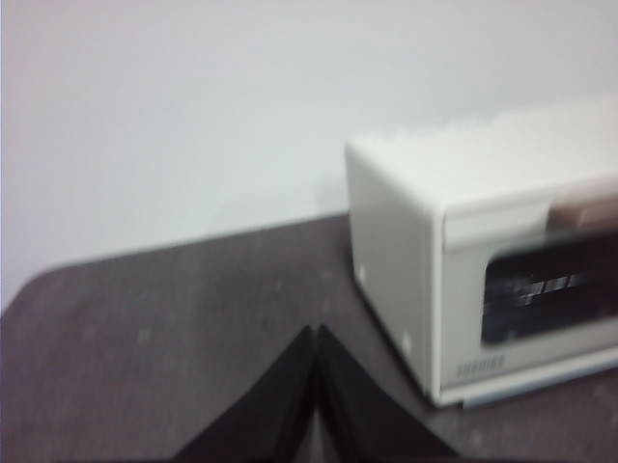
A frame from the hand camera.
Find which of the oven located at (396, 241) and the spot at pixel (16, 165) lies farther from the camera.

spot at pixel (16, 165)

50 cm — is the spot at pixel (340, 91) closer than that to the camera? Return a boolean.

False

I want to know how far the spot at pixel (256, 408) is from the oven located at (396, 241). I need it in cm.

28.1

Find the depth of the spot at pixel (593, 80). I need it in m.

0.777

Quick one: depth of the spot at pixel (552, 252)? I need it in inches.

12.4

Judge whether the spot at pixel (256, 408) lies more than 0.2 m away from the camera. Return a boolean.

False

